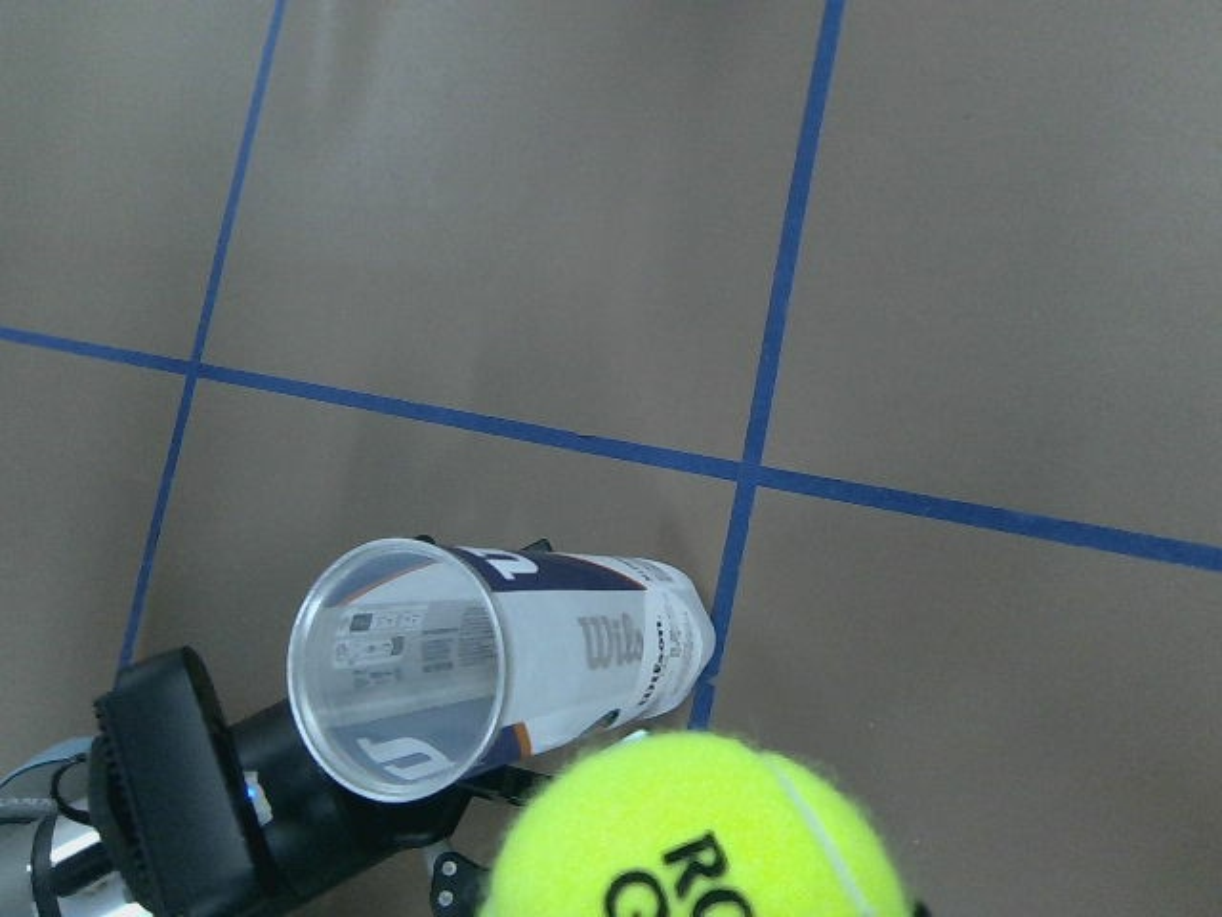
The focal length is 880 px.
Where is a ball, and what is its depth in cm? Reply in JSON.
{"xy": [680, 822], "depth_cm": 10.8}
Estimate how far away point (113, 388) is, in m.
0.640
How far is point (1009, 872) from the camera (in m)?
0.372
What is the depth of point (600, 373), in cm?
48.1
